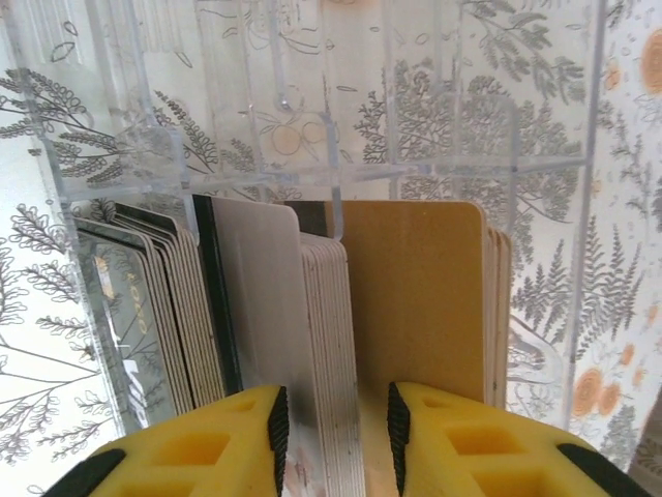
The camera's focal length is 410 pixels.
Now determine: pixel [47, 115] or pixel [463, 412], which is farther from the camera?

Pixel [47, 115]

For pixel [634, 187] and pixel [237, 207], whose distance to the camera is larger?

Pixel [634, 187]

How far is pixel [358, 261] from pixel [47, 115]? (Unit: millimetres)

100 mm

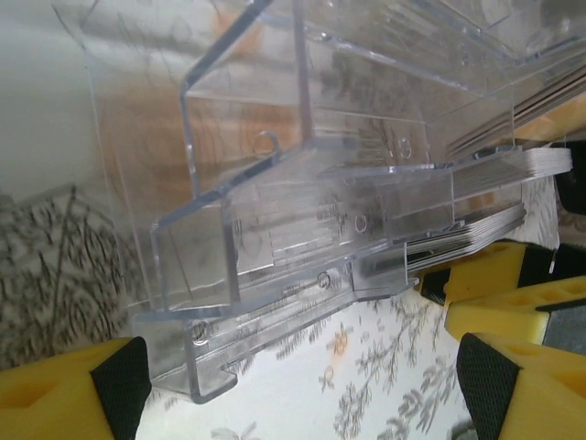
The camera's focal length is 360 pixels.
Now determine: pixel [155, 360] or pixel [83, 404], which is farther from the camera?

Pixel [155, 360]

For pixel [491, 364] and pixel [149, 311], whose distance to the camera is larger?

Pixel [149, 311]

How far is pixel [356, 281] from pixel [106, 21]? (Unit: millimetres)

140 mm

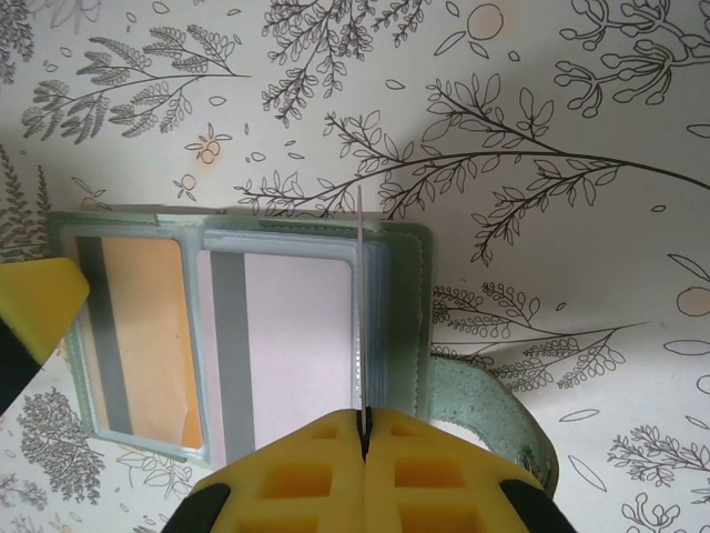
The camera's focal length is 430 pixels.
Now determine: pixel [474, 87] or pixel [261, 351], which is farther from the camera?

Pixel [261, 351]

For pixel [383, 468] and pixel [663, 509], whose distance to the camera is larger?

Pixel [663, 509]

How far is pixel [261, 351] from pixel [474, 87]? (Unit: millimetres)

106 mm

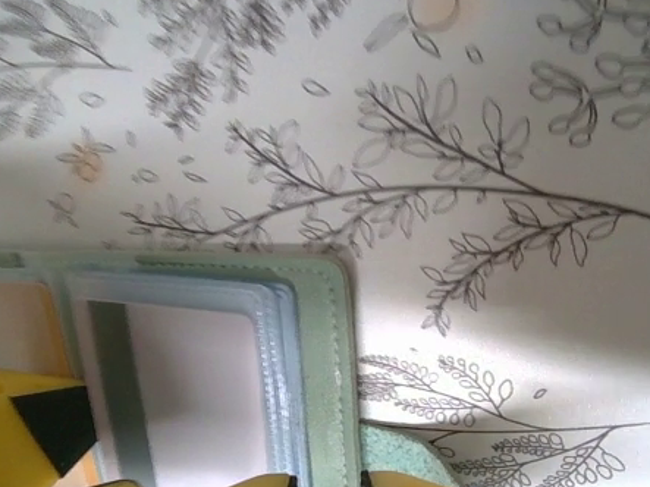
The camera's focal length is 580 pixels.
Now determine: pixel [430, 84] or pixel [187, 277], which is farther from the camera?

Pixel [187, 277]

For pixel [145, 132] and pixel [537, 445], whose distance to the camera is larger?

Pixel [145, 132]

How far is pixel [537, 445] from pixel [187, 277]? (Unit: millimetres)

89 mm

